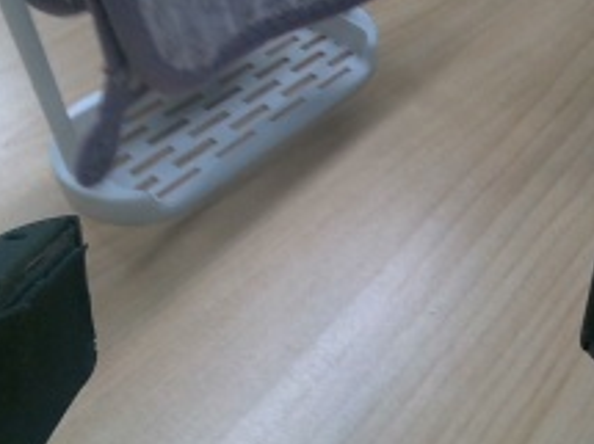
Prompt: For my depth test, please say which of the spot at 255,155 and the spot at 363,279 is the farther object.
Response: The spot at 255,155, I'd say.

Prompt: Going by depth from the camera, is the spot at 272,230 the nearer one relative to the spot at 56,53?
Response: Yep

Prompt: between the spot at 385,6 and the spot at 120,255 which is further from camera
Response: The spot at 385,6 sits farther back.

Prompt: What's the depth of the spot at 250,194 in this frame? No need to be exact.
Response: Its depth is about 248 mm.

Prompt: The spot at 120,255 and the spot at 255,155: distance? No need to be exact.
Response: Straight line: 71 mm.

